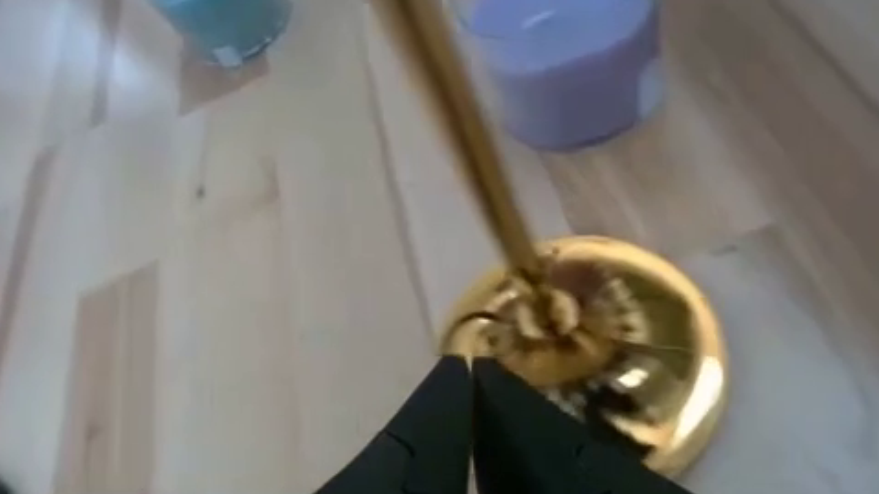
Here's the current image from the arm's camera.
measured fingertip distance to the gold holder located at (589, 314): 3.5 cm
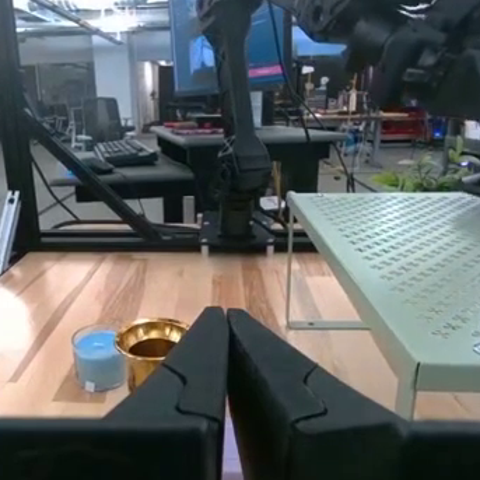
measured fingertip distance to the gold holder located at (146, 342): 8.9 cm
